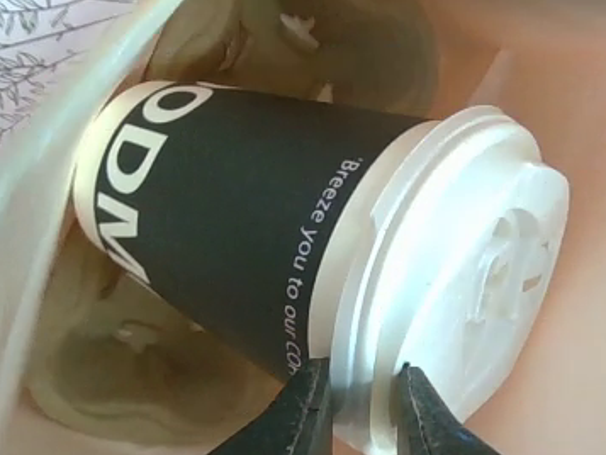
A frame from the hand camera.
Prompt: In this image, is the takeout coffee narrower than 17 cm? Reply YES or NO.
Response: YES.

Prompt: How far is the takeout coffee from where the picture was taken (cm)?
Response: 13.0

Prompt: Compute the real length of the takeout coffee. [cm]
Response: 12.5

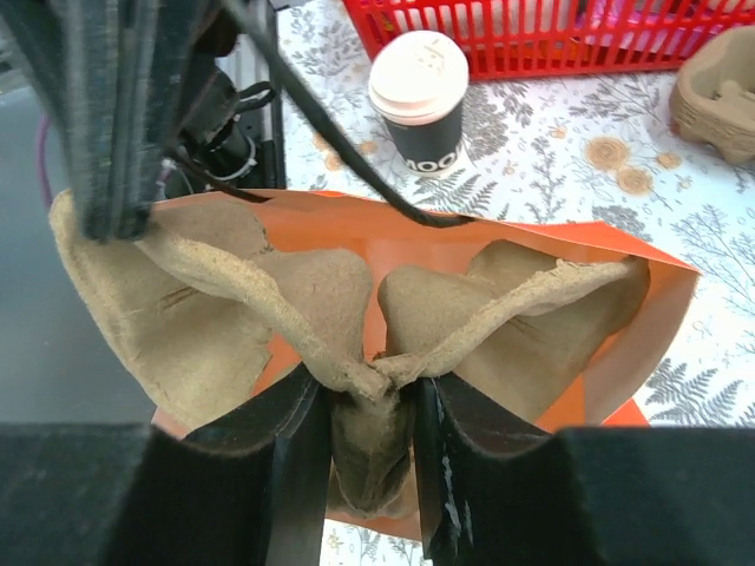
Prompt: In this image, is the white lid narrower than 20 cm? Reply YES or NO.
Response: YES.

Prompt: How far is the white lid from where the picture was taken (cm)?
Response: 39.2

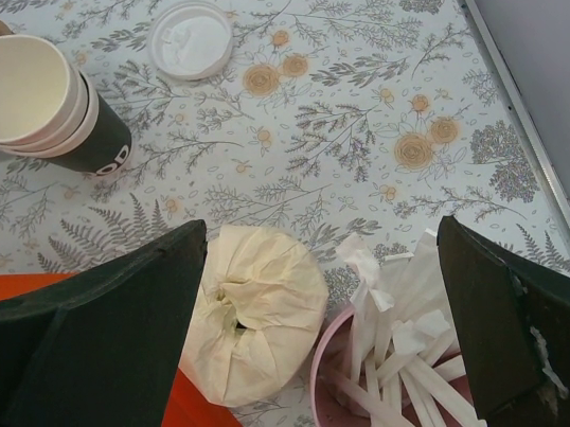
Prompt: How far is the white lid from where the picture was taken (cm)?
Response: 45.9

